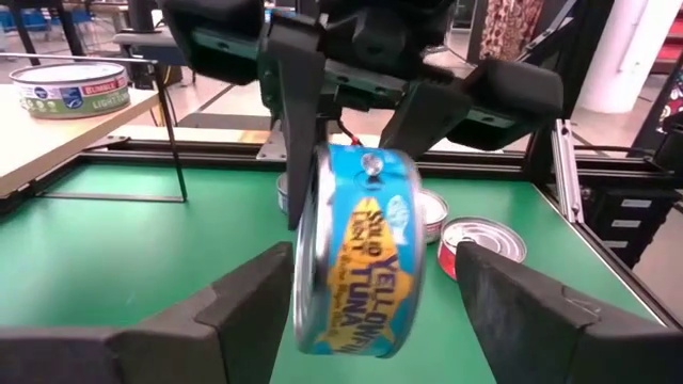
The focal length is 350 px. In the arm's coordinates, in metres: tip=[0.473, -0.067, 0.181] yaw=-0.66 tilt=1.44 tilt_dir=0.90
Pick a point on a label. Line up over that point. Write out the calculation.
Label: pixel (368, 251)
Going straight down, the gripper lands at: (376, 255)
Error right in the picture ≈ -0.003 m
Error up in the picture ≈ -0.004 m
Picture right, in the arm's axes = (cos(yaw), sin(yaw)) = (cos(-0.66), sin(-0.66)) = (0.790, -0.613)
Picture up, in the arm's axes = (-sin(yaw), cos(yaw)) = (0.613, 0.790)
Move = error right × picture right + error up × picture up = -0.003 × (0.790, -0.613) + (-0.004) × (0.613, 0.790) = (-0.005, -0.001) m
Target = tip + move = (0.473, -0.067) + (-0.005, -0.001) = (0.468, -0.068) m
Length of the move = √((-0.005)² + (-0.001)²) = 0.005 m
Lined up before moving (within 0.02 m)? 0.005 < 0.02, so yes
